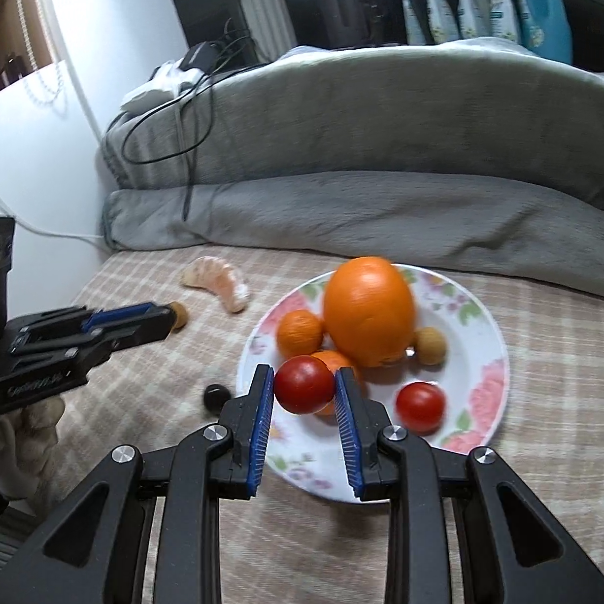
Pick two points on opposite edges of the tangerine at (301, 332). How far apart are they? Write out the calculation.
Physical span ≈ 3.4 cm
Edge pixels: (274, 338), (323, 328)
Apparent span = √((323 - 274)² + (338 - 328)²) = 50 px
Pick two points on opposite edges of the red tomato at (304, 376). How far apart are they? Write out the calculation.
Physical span ≈ 2.4 cm
Edge pixels: (304, 355), (304, 414)
Apparent span = 414 - 355 = 59 px
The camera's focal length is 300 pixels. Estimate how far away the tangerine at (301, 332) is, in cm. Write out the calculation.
Distance = focal length × physical span / apparent span = 300 × 3.4 / 50 = 20.4 cm
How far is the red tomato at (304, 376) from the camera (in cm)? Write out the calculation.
Distance = focal length × physical span / apparent span = 300 × 2.4 / 59 = 12.2 cm
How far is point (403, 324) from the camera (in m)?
0.177
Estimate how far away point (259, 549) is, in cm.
13.8
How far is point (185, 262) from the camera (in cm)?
38.6
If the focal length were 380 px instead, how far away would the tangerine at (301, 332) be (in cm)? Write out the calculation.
Distance = focal length × physical span / apparent span = 380 × 3.4 / 50 = 25.8 cm
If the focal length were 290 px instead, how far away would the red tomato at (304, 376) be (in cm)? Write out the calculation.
Distance = focal length × physical span / apparent span = 290 × 2.4 / 59 = 11.8 cm
